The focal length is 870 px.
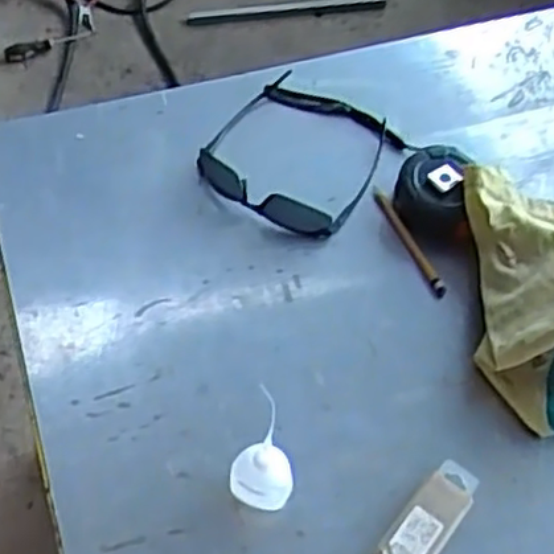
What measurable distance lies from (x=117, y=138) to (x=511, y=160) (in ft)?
1.232

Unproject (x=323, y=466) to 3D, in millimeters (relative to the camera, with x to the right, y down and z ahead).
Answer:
(35, 143, 667)

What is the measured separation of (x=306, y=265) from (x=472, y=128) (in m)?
0.235

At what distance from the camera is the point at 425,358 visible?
72.5cm

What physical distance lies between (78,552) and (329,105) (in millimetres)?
480

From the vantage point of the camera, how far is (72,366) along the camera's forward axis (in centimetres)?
69.5

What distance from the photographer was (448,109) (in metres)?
0.875

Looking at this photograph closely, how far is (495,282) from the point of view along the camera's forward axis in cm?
74.2

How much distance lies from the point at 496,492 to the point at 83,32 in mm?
1535

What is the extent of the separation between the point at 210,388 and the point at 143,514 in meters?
0.110

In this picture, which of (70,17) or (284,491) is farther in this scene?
(70,17)

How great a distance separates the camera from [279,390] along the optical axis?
2.254ft

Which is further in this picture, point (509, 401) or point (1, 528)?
point (1, 528)

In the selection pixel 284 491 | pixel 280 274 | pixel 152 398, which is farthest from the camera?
pixel 280 274

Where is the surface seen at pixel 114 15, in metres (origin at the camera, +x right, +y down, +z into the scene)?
(-0.382, -0.615, 2.027)

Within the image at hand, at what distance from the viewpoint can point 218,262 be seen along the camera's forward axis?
2.483ft

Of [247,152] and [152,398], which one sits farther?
[247,152]

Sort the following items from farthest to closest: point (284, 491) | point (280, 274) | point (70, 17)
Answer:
point (70, 17) → point (280, 274) → point (284, 491)

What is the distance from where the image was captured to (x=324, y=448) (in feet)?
2.209

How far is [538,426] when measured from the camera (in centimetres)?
69.1

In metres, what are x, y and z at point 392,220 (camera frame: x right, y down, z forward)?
(0.104, -0.052, 0.798)

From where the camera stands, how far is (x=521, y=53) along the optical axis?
3.022ft

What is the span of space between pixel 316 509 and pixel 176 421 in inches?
4.93
